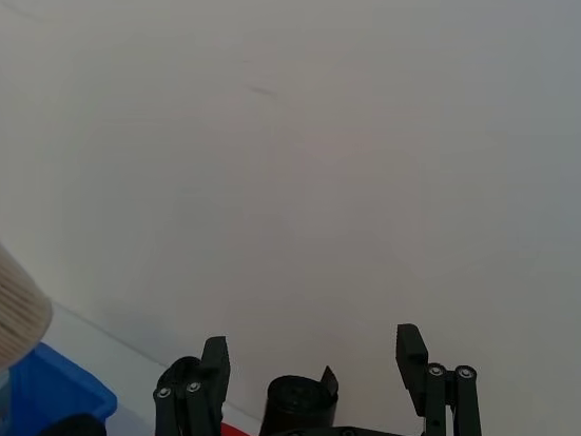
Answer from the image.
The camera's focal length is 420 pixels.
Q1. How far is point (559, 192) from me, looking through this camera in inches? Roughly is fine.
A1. It's about 11 inches away.

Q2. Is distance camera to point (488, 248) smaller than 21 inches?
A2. yes

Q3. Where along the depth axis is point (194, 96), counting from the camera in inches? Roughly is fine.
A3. About 17 inches.

